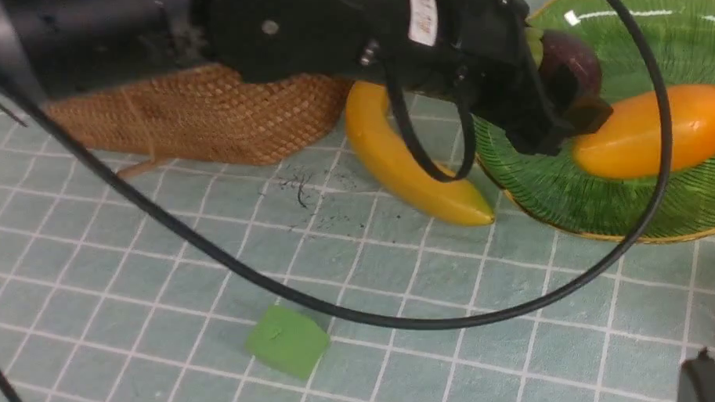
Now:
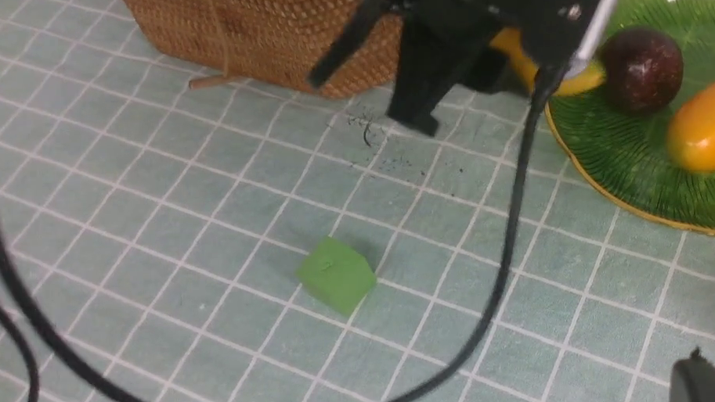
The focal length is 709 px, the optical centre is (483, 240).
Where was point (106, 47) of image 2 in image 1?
[27, 149]
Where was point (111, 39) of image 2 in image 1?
[32, 140]
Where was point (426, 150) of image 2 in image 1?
[362, 203]
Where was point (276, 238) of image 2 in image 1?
[223, 313]
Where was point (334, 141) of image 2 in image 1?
[268, 207]
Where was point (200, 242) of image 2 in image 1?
[148, 329]
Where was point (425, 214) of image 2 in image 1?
[370, 266]
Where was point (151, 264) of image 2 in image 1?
[102, 359]
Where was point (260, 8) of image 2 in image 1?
[175, 89]
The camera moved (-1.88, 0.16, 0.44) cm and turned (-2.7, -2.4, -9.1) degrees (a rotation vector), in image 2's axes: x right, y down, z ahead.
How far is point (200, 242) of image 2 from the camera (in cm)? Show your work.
Same point in image 1: (148, 329)
Lens distortion: small
With the camera's turn undone = (148, 329) rotated by (2.7, 2.4, 9.1) degrees = (178, 244)
Disparity in x = 178 - 200 = -22 px
Pixels from centre = 178 - 483 = -305 px
Depth = (focal length · move right - pixels from centre · move ahead) / disparity = (709 · (-1.88) - (-305) · 0.44) / (-22) = (-1332.92 - (-134.2)) / (-22) = -1198.72 / (-22) = 54.5 cm
